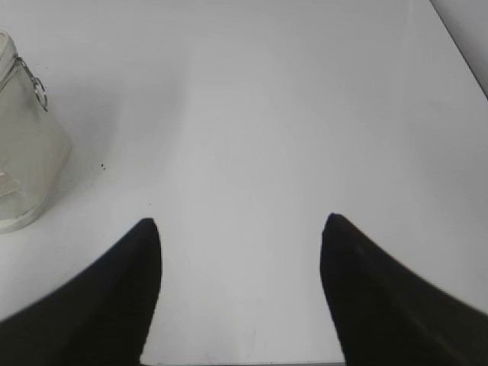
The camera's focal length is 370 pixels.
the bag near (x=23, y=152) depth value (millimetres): 344
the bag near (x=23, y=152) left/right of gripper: left
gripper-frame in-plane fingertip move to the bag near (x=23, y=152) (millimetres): 195 left; 56 down
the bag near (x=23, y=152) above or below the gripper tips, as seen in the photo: above
